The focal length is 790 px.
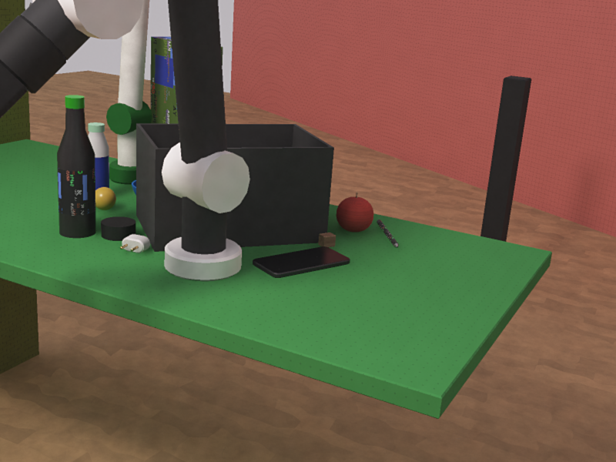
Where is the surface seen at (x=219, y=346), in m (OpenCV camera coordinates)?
(-0.117, 0.152, 1.043)

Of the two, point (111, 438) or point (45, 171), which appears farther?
point (111, 438)

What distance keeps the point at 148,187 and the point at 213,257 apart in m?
0.21

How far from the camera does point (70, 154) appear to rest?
127.8 centimetres

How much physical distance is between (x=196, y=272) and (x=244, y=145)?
386 mm

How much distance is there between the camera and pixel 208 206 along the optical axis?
114.4cm

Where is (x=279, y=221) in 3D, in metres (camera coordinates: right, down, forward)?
(-0.049, -0.016, 1.346)

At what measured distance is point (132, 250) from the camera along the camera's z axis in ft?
4.11

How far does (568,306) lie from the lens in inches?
109.28

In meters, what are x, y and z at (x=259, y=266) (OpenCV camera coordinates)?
(-0.075, 0.056, 1.243)

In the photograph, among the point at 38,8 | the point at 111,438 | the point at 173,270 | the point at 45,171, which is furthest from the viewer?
the point at 111,438

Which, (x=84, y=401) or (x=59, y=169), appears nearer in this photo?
(x=59, y=169)

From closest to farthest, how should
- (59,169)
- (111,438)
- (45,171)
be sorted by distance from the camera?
1. (59,169)
2. (45,171)
3. (111,438)

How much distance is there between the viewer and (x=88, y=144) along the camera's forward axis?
4.250ft

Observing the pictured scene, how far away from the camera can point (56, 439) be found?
180.6cm

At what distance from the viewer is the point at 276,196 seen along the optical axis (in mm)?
1329

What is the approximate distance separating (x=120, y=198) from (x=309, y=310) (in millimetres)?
606

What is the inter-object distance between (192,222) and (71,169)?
253 mm

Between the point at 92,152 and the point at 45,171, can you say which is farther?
the point at 45,171

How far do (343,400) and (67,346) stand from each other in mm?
797

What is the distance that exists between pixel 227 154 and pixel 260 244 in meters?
0.25

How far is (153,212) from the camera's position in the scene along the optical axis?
1.28 meters

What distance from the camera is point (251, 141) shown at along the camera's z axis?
1489mm
